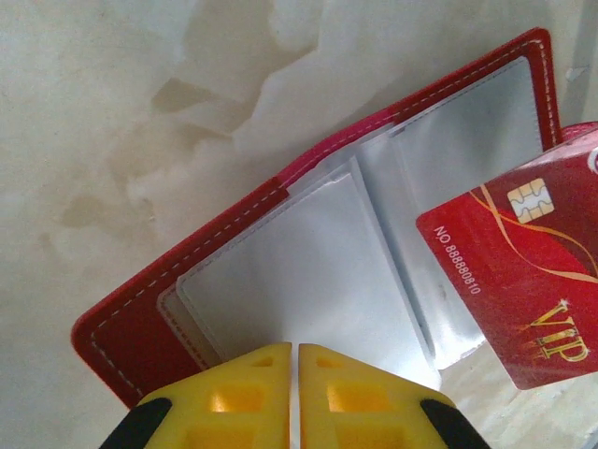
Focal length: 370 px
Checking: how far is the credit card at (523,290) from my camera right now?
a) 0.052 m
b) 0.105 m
b) 0.105 m
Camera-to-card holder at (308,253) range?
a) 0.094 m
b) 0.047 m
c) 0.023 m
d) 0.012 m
a) 0.094 m
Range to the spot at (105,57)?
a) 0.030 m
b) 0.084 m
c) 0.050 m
b) 0.084 m
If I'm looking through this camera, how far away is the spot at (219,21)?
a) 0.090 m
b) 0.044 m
a) 0.090 m
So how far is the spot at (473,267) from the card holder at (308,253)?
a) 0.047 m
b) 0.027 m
a) 0.047 m
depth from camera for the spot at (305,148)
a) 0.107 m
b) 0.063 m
a) 0.107 m
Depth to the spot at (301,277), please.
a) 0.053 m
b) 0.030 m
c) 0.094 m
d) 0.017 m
c) 0.094 m
